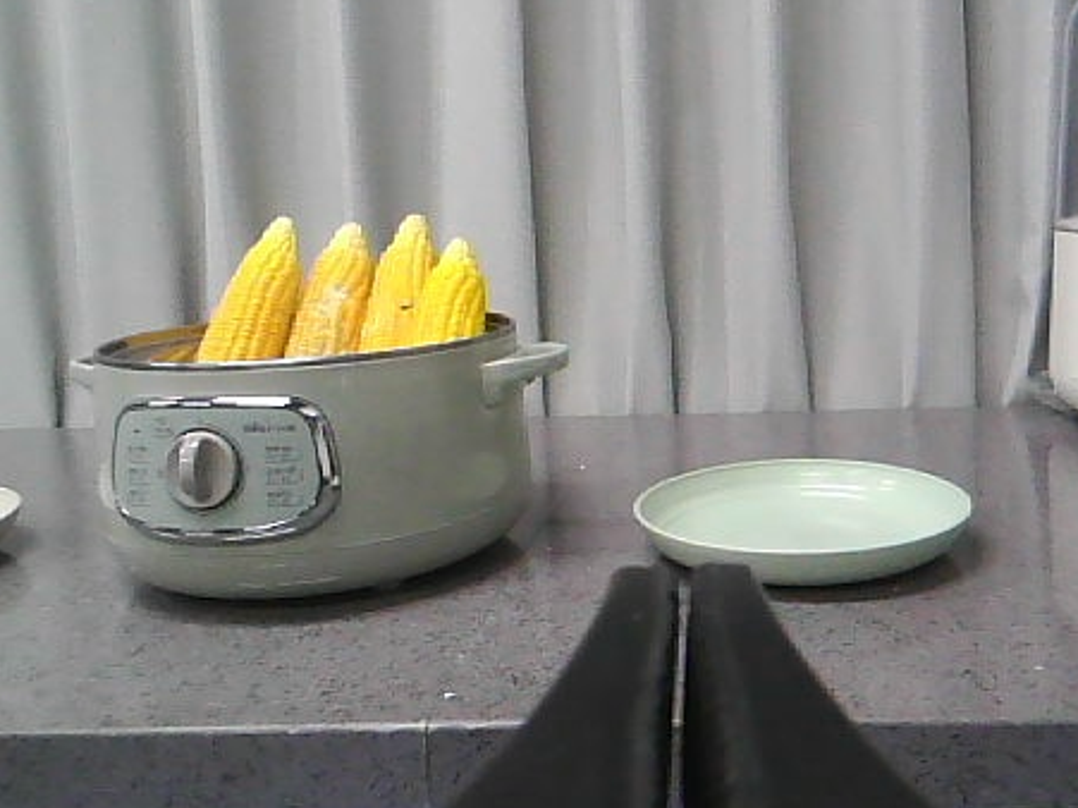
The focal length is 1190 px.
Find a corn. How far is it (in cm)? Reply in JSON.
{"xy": [252, 316], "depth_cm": 74.9}
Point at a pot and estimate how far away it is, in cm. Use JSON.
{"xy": [343, 472], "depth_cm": 60.8}
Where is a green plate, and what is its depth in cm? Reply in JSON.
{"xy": [806, 519], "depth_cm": 73.6}
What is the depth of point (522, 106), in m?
1.07
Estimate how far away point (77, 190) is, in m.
1.11
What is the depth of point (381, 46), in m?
1.08
